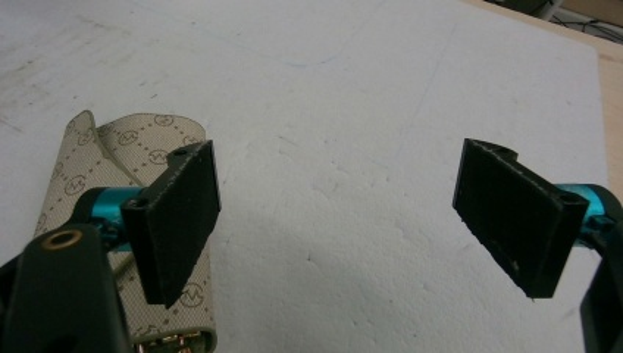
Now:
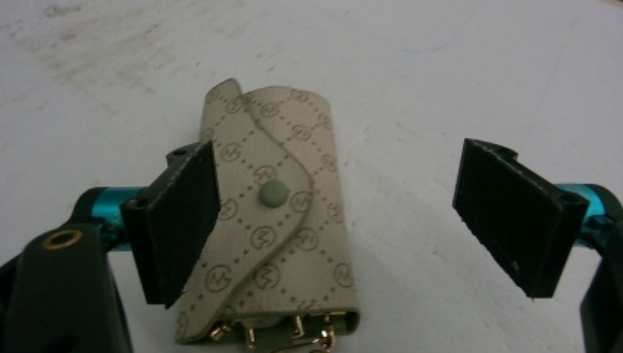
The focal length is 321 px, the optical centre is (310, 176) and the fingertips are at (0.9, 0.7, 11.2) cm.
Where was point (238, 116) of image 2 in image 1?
[88, 148]
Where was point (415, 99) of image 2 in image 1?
[299, 111]
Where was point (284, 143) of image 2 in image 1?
[137, 169]
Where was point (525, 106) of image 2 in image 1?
[406, 108]
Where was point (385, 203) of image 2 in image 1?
[261, 216]
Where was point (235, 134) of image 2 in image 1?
[83, 166]
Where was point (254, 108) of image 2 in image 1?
[114, 137]
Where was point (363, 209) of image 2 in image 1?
[238, 225]
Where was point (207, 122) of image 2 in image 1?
[60, 157]
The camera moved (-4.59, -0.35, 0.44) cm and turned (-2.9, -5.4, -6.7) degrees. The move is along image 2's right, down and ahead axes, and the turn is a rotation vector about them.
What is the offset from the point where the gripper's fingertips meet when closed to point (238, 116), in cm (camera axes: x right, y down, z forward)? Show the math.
In image 1: (88, 148)
Lens distortion: small
With the camera's turn undone = (88, 148) rotated by (2.9, 5.4, 6.7) degrees = (134, 111)
Disparity in x = 134 − 238 = -104 px
Pixels from centre = 134 − 310 = -176 px
Depth = (focal length × move right − pixels from centre × move ahead) ÷ disparity = (321 × (-4.59) − (-176) × 0.44) ÷ (-104) = (-1473.39 − (-77.44)) ÷ (-104) = -1395.95 ÷ (-104) = 13.4 cm
Right of the camera = (x − centre x) × depth ÷ focal length = (238 − 310) × 13.4 ÷ 321 = -3.0 cm
Down from the camera = (y − centre y) × depth ÷ focal length = (116 − 176) × 13.4 ÷ 321 = -2.5 cm
Offset = (right, down, depth) − fingertips = (-3.0, -2.5, 13.4) − (0.9, 0.7, 11.2) = (-3.9, -3.2, 2.2) cm
Between the fingers? no
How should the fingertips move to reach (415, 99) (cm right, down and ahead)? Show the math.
In image 1: (299, 111)
Lens distortion: small
With the camera's turn undone = (299, 111) rotated by (2.9, 5.4, 6.7) degrees = (338, 95)
Disparity in x = 338 − 415 = -77 px
Pixels from centre = 338 − 310 = 28 px
Depth = (focal length × move right − pixels from centre × move ahead) ÷ disparity = (321 × (-4.59) − 28 × 0.44) ÷ (-77) = (-1473.39 − 12.32) ÷ (-77) = -1485.71 ÷ (-77) = 19.3 cm
Right of the camera = (x − centre x) × depth ÷ focal length = (415 − 310) × 19.3 ÷ 321 = 6.3 cm
Down from the camera = (y − centre y) × depth ÷ focal length = (99 − 176) × 19.3 ÷ 321 = -4.6 cm
Offset = (right, down, depth) − fingertips = (6.3, -4.6, 19.3) − (0.9, 0.7, 11.2) = (5.4, -5.3, 8.1) cm
Between the fingers? no
